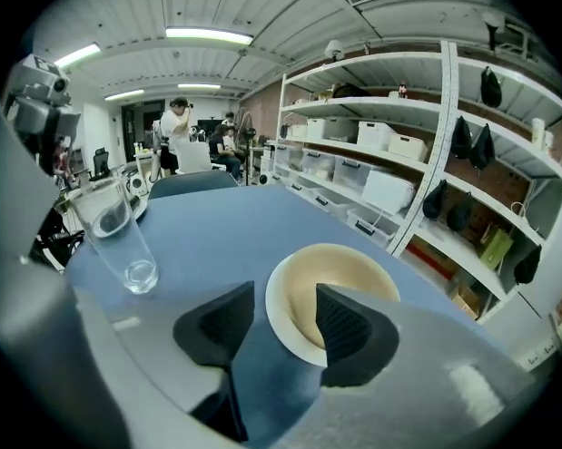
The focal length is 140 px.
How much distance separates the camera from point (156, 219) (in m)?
0.24

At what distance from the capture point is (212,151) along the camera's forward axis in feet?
7.85

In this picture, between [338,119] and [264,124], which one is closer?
[338,119]

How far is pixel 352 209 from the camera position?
44.97 inches

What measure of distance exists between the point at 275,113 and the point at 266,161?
1457 millimetres

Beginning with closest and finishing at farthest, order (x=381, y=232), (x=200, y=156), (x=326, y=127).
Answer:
1. (x=381, y=232)
2. (x=326, y=127)
3. (x=200, y=156)

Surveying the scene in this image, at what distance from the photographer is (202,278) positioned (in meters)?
0.16

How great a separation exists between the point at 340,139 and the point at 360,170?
1.264 feet

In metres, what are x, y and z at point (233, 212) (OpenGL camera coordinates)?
(-0.106, 0.026, -0.300)

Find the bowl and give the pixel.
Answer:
[347, 267]

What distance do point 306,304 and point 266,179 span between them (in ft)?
7.53

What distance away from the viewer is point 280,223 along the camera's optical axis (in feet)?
0.93

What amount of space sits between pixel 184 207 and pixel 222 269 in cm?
22.2

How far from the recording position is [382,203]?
855 millimetres

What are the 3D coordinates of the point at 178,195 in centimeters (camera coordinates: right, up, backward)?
(-29.8, 8.2, -34.1)

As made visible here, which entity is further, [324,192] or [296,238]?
[324,192]

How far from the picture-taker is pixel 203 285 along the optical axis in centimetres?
14.9

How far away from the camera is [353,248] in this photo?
24.0cm
